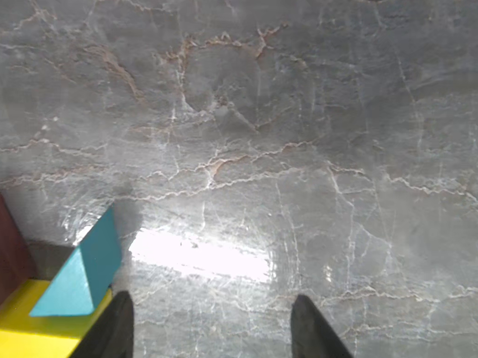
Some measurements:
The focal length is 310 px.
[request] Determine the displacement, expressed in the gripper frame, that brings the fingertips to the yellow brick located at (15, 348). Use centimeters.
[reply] left by 8.2, down by 4.6, forward by 1.7
